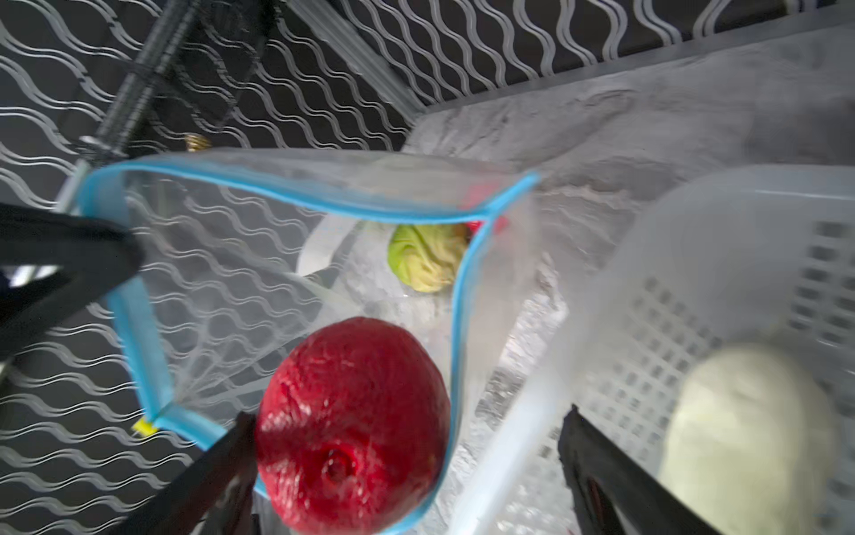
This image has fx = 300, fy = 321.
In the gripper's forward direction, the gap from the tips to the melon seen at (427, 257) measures 9 inches.
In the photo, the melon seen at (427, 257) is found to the right of the gripper.
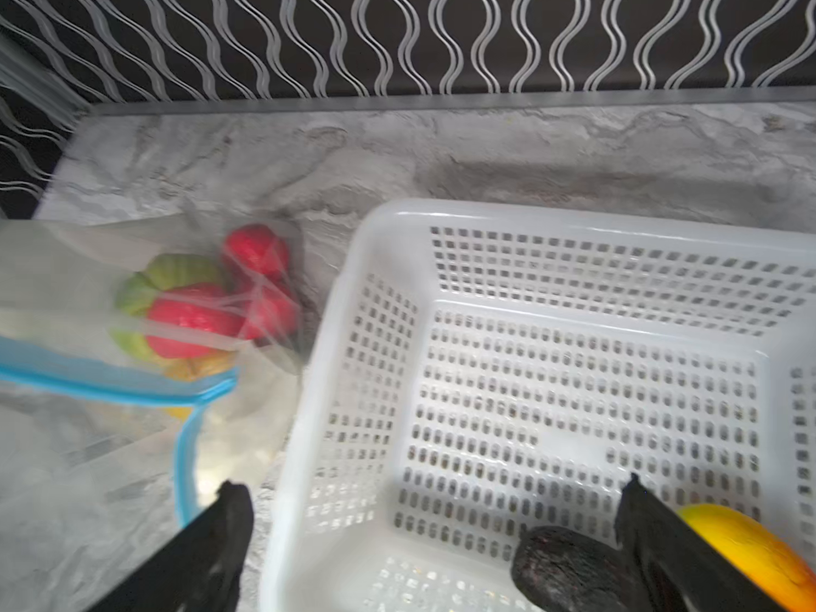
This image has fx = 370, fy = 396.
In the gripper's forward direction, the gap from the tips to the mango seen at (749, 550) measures 3 inches.
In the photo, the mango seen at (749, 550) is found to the right of the gripper.
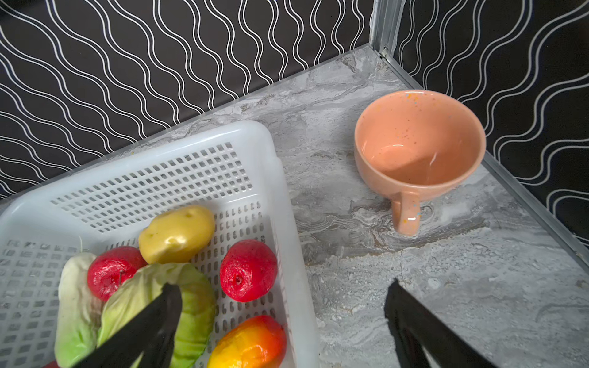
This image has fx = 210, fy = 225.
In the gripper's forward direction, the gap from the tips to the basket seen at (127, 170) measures 6 inches.
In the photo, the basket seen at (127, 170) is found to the left of the gripper.
